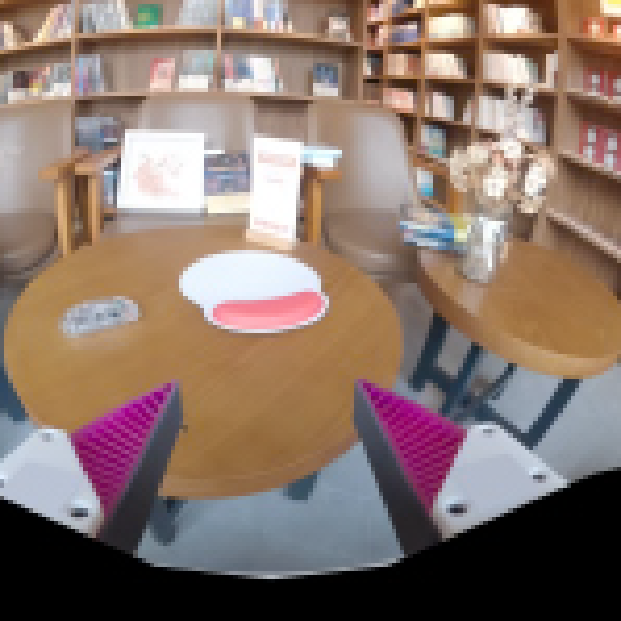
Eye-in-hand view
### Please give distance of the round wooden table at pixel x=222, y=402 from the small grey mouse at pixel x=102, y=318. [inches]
~8.3 inches.

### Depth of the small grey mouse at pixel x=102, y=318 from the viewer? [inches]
~17.3 inches.

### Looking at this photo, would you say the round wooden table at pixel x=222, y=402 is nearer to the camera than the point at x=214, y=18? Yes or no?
Yes.

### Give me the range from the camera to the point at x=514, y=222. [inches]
~92.9 inches.

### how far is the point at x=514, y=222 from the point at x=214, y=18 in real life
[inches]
~96.6 inches.

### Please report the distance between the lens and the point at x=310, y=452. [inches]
~13.8 inches.

